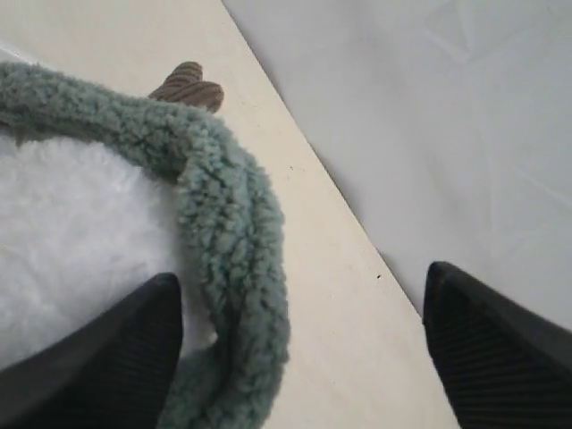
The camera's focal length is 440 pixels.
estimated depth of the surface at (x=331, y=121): 46 cm.
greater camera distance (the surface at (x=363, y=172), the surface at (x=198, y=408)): The surface at (x=363, y=172).
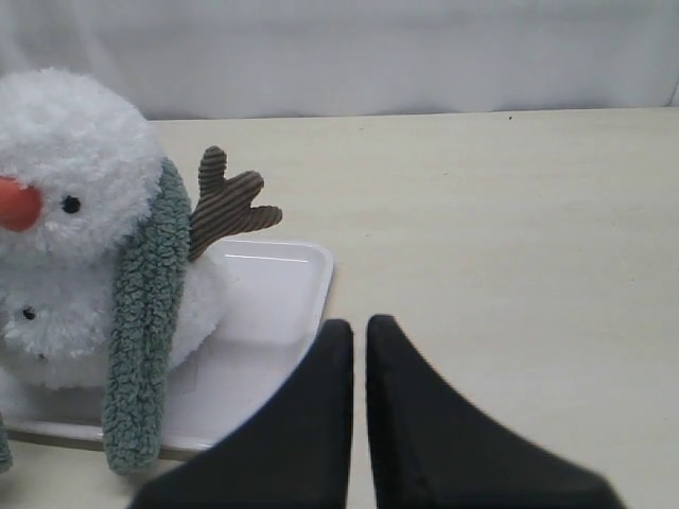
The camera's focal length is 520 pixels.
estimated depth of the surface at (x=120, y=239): 27 cm.
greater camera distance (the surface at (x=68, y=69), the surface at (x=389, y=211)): The surface at (x=68, y=69).
